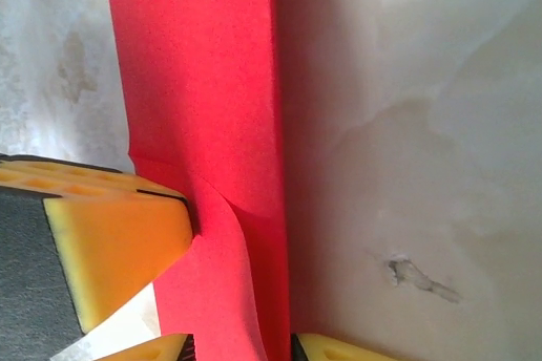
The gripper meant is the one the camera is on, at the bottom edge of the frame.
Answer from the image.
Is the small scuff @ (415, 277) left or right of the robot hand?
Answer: Right
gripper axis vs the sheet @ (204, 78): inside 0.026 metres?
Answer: No
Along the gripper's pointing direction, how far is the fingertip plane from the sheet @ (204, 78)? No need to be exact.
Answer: 3 centimetres
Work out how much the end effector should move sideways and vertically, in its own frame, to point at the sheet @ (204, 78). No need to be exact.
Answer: Left: 1 centimetre, up: 5 centimetres
